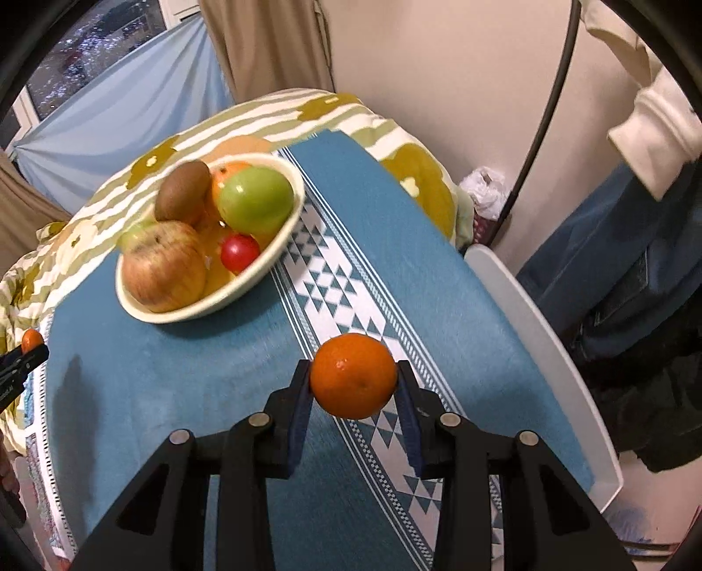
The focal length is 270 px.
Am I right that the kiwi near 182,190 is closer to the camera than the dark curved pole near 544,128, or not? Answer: Yes.
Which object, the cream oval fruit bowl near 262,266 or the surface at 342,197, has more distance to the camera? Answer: The surface at 342,197.
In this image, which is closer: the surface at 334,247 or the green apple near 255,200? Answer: The green apple near 255,200.
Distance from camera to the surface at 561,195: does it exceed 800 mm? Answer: No.
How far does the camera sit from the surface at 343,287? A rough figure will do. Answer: 198 mm.
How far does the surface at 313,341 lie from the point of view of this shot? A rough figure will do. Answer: 180 mm.
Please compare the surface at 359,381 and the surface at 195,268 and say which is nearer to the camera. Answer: The surface at 359,381.
